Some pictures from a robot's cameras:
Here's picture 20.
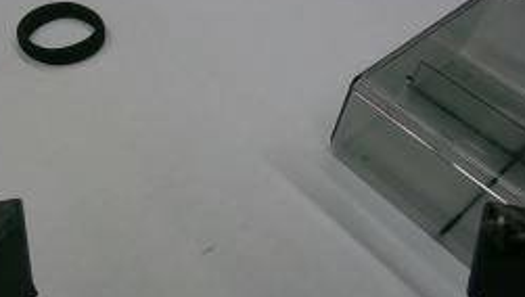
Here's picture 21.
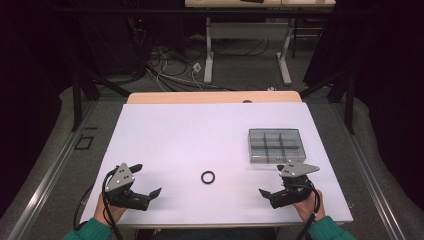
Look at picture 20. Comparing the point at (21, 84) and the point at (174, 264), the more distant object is the point at (21, 84).
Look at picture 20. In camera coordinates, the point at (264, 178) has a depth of 209 mm.
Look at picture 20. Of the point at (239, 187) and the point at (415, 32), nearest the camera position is the point at (239, 187).
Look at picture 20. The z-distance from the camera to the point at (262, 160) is 216 mm.
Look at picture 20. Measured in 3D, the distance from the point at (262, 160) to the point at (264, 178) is 11 mm.
